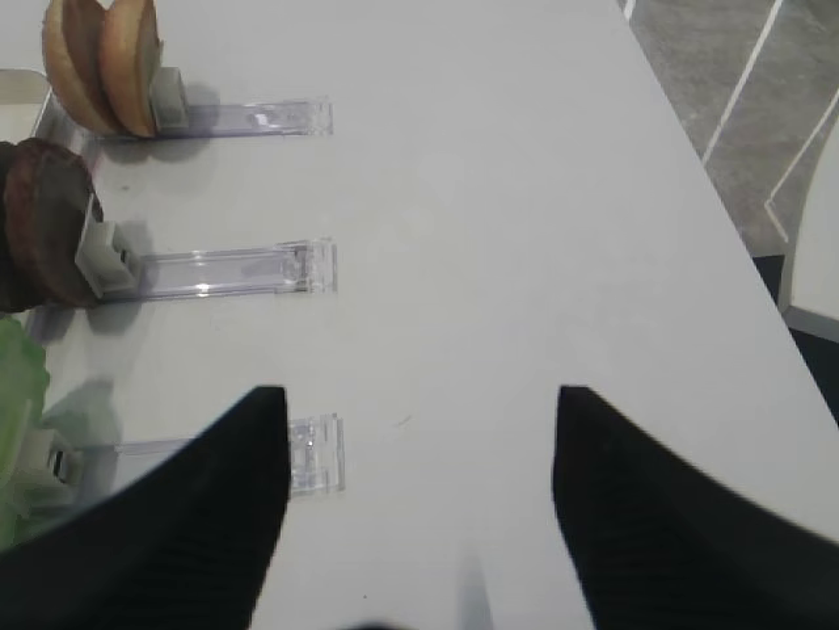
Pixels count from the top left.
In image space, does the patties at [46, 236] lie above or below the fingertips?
Above.
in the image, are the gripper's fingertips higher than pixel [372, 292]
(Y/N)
N.
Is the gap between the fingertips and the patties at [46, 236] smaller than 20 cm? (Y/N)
N.
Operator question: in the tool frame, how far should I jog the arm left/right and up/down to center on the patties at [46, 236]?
Left: 18.8 cm, down: 2.5 cm.
